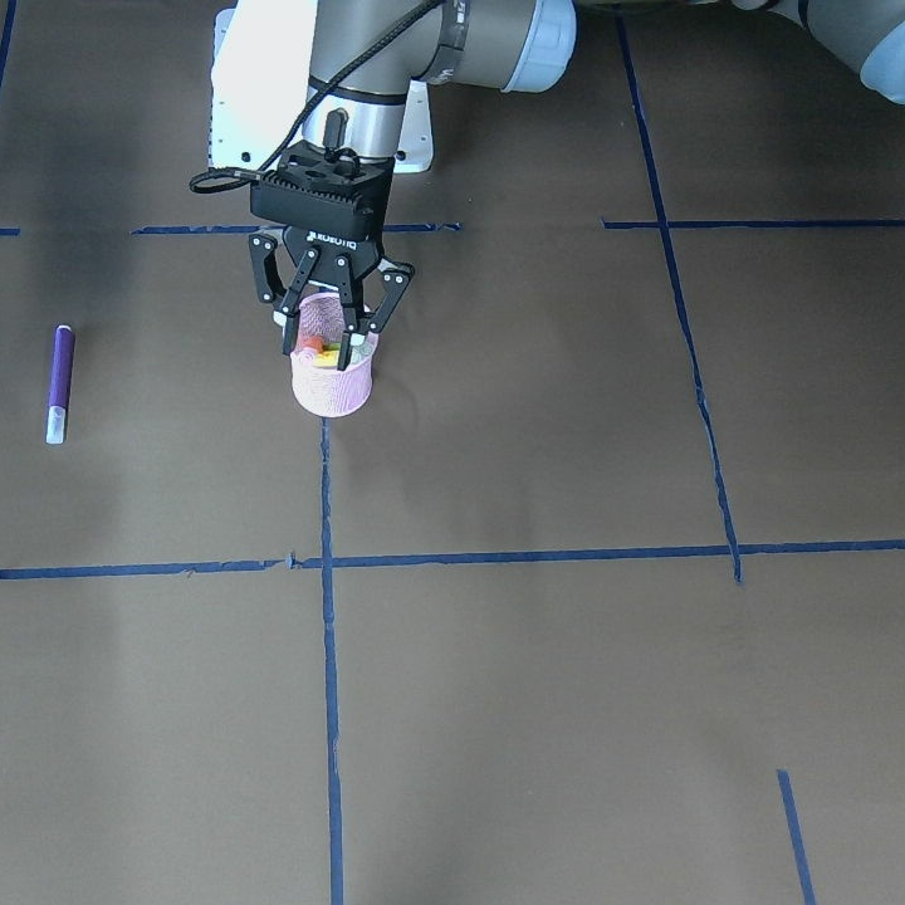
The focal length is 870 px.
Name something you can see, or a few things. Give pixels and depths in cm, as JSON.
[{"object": "purple highlighter pen", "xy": [60, 395], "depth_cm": 88.2}]
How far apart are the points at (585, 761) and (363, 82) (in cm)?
59.0
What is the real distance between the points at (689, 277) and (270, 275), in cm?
52.3
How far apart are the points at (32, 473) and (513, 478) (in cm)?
48.0
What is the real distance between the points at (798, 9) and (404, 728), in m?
0.755
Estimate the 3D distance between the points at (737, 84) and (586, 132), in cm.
22.5
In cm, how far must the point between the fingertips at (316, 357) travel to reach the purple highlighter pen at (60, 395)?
29.3
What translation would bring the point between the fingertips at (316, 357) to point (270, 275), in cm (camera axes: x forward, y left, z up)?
-3.7, 3.5, 6.4
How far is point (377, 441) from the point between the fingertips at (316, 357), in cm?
15.2
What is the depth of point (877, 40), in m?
0.726
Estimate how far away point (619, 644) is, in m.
0.813
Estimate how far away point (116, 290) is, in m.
0.954
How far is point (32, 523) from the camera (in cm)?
83.8
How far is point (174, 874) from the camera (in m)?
0.723
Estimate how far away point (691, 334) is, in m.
0.964
